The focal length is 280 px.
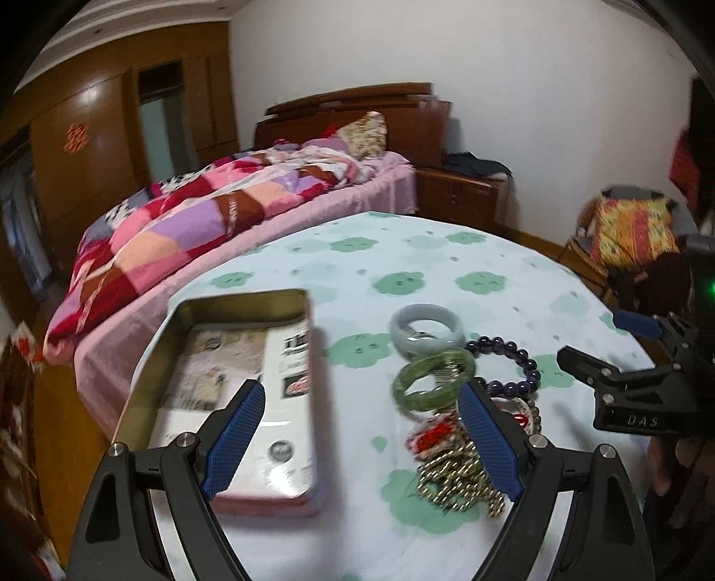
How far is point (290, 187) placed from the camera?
1088 mm

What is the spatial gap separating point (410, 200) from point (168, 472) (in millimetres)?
1690

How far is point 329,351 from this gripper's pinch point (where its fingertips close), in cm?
13.2

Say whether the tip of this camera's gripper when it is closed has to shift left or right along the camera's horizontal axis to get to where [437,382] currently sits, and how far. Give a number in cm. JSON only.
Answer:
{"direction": "right", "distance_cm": 6.2}

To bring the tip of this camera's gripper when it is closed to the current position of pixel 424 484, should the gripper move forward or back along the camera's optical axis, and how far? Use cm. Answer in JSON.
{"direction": "forward", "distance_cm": 2.3}

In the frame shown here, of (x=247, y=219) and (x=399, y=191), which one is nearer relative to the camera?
(x=247, y=219)

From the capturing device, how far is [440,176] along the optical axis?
56.68 inches

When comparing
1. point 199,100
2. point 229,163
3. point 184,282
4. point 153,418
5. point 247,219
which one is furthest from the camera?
point 199,100

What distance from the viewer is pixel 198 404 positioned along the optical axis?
7.93 inches

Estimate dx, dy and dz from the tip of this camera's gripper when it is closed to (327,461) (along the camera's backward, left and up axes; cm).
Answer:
(-4.3, 2.3, -7.4)

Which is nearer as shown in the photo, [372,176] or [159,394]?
[159,394]

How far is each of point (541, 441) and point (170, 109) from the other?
422.3cm

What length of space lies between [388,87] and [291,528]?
7.056ft

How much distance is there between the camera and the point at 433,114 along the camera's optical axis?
4.517ft

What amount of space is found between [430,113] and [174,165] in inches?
133.34

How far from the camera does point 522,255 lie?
36.3 cm

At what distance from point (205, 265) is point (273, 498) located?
81.2cm

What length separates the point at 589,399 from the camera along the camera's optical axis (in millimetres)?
175

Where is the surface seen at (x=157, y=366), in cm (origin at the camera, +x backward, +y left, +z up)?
(-19.5, 18.4, -5.2)

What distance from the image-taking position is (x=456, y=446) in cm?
16.3

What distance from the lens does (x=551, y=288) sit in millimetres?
300

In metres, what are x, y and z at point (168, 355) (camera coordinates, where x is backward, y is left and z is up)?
(-0.219, 0.188, -0.046)

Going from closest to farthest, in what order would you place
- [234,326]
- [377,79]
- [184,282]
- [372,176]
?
[234,326], [184,282], [372,176], [377,79]

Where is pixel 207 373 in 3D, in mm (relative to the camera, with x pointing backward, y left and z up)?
(-230, 147, -63)

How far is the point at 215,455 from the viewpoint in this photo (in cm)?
6.5

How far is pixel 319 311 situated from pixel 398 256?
14.6cm

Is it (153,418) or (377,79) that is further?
(377,79)
